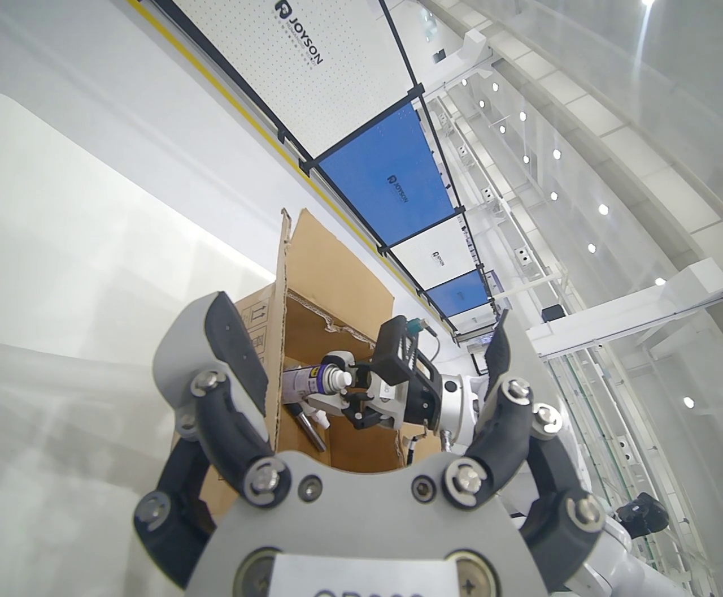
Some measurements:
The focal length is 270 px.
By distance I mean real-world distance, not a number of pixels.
Prompt: how far is it the spot at pixel (x=410, y=130) to the spot at pixel (x=545, y=135)
Response: about 705 cm

Prompt: Is distance camera to the spot at pixel (x=631, y=44) smaller than 240 cm?
Response: no

Prompt: Camera-wise, the spot at pixel (x=539, y=243) or the spot at pixel (x=410, y=130), which is closer?
Response: the spot at pixel (x=410, y=130)

Prompt: Measure the spot at pixel (x=539, y=243) to the spot at pixel (x=534, y=102), straight line.
Response: about 397 cm

Prompt: What depth does the camera see the spot at pixel (x=548, y=303) at?
Response: about 691 cm

Prompt: From this vantage point, how far off is the spot at pixel (x=482, y=186)?
Response: about 715 cm

Prompt: Say the depth of the spot at pixel (x=545, y=135).
Response: about 692 cm

